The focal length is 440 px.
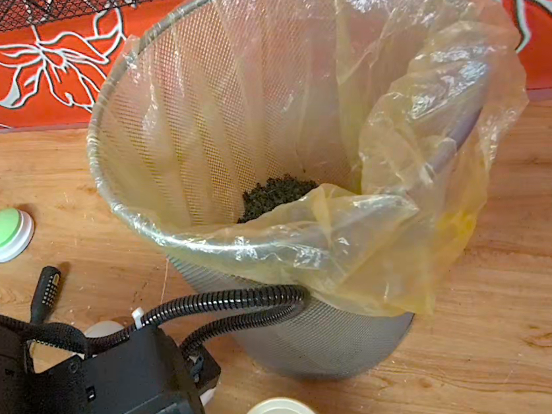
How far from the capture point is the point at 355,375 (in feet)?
1.539

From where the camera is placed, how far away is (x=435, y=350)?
0.474m

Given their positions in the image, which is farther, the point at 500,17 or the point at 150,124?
the point at 150,124

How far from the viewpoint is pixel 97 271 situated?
590 millimetres

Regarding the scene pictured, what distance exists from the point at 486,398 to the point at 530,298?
0.334ft

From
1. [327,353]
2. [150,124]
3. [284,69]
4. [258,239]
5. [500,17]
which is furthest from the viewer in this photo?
[284,69]

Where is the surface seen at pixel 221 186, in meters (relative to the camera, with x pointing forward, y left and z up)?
(0.513, 0.066, 0.022)

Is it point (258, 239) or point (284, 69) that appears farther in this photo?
point (284, 69)

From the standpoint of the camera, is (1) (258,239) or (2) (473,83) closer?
(1) (258,239)

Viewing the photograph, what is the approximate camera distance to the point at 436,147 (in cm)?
24.2

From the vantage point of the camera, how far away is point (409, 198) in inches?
9.19

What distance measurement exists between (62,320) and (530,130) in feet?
2.016

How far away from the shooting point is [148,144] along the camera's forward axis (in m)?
0.381

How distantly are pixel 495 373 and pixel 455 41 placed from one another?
301 millimetres

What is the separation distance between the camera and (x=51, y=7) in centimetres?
61.1

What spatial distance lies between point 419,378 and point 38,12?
2.218 feet

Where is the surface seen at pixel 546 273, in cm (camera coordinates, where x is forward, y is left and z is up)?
(50.0, -24.7, -5.8)

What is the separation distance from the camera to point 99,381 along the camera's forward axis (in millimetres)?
224

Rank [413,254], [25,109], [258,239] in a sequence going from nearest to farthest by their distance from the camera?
1. [258,239]
2. [413,254]
3. [25,109]

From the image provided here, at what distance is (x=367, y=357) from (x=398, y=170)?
24.9 cm

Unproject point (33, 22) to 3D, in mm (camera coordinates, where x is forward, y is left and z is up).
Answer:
(631, 385, 277)

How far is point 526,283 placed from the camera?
0.497 m

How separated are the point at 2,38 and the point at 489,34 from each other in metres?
0.733
